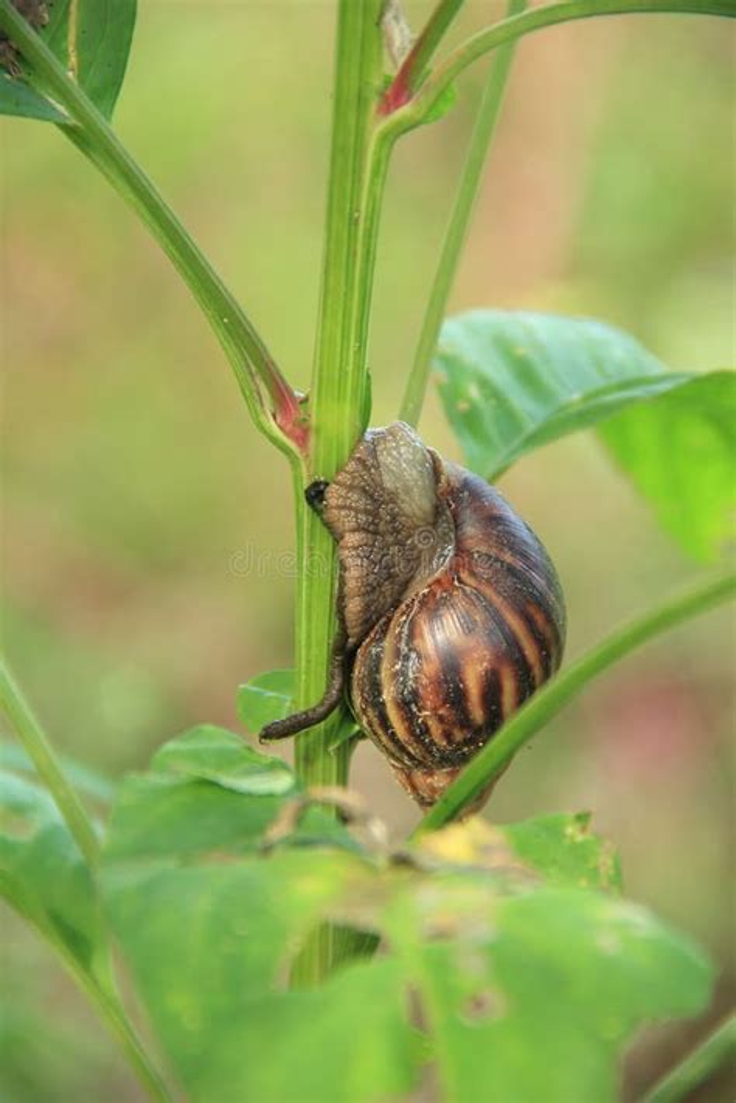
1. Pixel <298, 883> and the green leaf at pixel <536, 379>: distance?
16.1 cm
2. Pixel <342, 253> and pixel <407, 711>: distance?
9.2 cm
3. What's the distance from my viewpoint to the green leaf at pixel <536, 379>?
42.4 cm
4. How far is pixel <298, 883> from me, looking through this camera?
28.8 cm
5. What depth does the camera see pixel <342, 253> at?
32.5 cm
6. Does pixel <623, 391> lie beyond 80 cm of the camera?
nope
